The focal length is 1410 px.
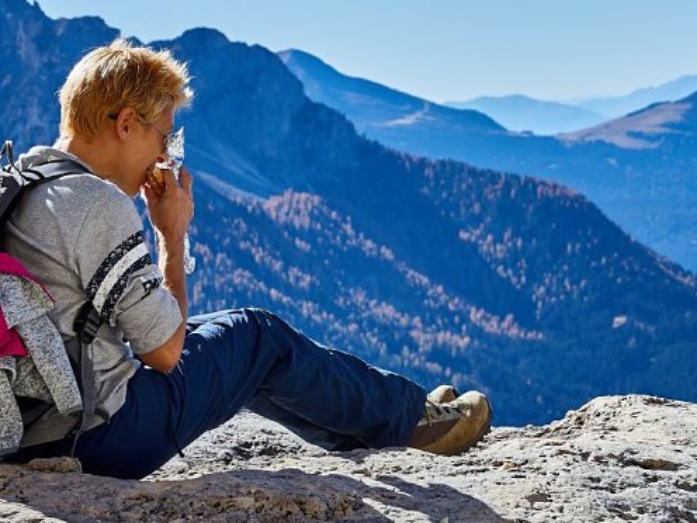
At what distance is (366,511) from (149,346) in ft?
5.24

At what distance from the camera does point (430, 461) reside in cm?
968

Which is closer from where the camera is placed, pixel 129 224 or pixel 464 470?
pixel 129 224

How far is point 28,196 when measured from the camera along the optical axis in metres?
7.79

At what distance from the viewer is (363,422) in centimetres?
963

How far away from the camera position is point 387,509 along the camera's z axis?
328 inches

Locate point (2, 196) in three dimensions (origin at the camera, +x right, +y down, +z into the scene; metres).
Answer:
(-1.84, -0.34, 7.75)

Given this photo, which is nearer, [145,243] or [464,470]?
[145,243]

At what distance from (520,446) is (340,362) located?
66.2 inches

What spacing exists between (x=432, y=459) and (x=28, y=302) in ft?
10.9

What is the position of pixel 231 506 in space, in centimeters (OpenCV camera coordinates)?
(-67, 141, 816)

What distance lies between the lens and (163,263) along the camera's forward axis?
28.9 feet

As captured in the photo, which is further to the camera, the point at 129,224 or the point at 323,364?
the point at 323,364

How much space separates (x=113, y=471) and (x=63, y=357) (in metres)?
1.19

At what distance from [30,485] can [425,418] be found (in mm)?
3048

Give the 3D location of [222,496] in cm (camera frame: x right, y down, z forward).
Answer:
(-72, 136, 823)

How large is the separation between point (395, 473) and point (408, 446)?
880mm

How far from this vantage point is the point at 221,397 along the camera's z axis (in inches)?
343

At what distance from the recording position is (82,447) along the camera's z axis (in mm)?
8451

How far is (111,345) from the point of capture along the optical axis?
314 inches

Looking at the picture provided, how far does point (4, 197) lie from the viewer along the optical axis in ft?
25.4
